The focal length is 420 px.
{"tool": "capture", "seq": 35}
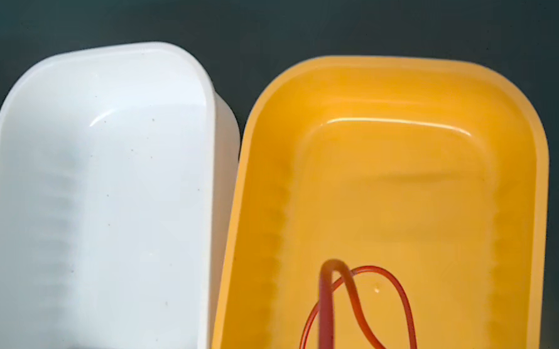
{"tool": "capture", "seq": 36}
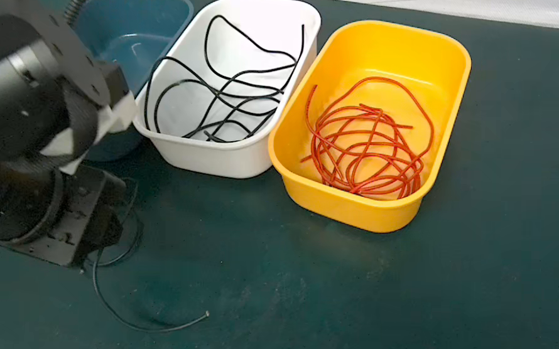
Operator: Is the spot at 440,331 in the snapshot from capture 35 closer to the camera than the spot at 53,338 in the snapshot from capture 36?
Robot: Yes.
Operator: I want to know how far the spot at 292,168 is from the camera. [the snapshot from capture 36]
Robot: 0.452 m.
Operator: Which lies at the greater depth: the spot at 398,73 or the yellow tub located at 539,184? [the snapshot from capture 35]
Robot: The spot at 398,73.
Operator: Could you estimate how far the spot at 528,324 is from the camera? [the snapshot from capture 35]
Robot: 0.189 m.
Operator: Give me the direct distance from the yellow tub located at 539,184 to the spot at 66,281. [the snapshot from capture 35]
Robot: 0.329 m.
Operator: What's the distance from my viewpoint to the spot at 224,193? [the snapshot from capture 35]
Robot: 0.259 m.
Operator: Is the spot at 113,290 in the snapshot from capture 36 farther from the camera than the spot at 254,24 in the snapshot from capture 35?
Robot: Yes.
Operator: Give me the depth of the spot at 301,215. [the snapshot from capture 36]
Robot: 0.434 m.
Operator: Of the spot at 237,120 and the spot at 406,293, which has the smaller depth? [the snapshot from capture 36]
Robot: The spot at 406,293.
